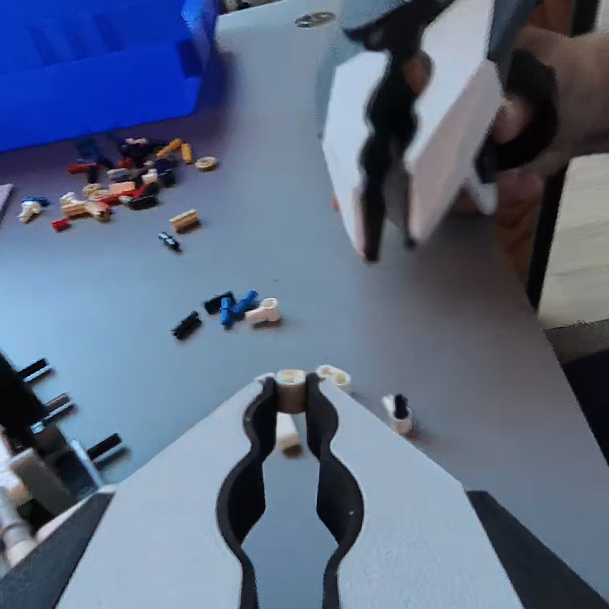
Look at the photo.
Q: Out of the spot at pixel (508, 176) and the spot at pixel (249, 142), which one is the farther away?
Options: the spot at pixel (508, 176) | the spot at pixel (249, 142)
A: the spot at pixel (249, 142)
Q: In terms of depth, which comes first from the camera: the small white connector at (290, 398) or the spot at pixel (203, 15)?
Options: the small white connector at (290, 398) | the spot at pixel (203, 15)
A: the small white connector at (290, 398)
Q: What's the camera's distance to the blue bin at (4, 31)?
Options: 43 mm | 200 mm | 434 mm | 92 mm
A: 434 mm
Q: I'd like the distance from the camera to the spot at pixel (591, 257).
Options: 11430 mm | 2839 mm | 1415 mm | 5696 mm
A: 1415 mm
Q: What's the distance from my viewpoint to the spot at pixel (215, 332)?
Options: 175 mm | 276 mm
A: 276 mm
